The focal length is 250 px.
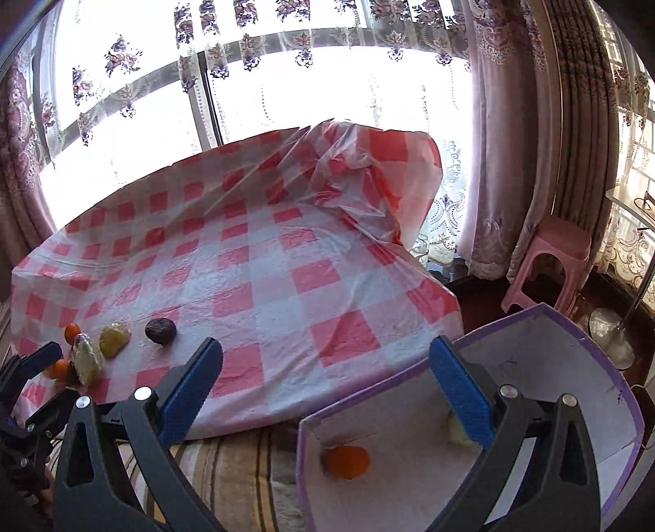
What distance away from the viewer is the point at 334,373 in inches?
8.28

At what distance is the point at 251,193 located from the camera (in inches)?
22.91

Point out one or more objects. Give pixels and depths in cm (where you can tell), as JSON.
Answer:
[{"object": "pink stool", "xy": [548, 262]}, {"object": "curtains", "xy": [511, 143], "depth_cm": 63.1}, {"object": "orange fruit", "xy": [348, 462], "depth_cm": 19.8}]

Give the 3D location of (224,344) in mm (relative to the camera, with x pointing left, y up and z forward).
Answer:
(113, -83, 254)

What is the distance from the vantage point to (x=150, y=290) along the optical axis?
1.194 feet

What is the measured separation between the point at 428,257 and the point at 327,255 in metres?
0.91

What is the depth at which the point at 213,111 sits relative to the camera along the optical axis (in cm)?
57.2

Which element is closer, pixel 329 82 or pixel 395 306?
pixel 395 306

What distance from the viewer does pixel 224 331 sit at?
0.27 metres

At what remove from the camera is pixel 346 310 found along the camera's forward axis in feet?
0.89

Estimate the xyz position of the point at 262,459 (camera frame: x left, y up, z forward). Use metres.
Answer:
(0.054, -0.162, 0.165)

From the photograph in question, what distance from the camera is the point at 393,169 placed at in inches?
13.35

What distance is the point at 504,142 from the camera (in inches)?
25.54

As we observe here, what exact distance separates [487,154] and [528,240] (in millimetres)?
390

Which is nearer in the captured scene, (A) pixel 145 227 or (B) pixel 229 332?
(B) pixel 229 332

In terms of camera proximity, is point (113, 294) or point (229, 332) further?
point (113, 294)

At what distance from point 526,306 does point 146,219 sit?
1468 mm

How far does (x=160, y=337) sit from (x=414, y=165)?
41.9cm
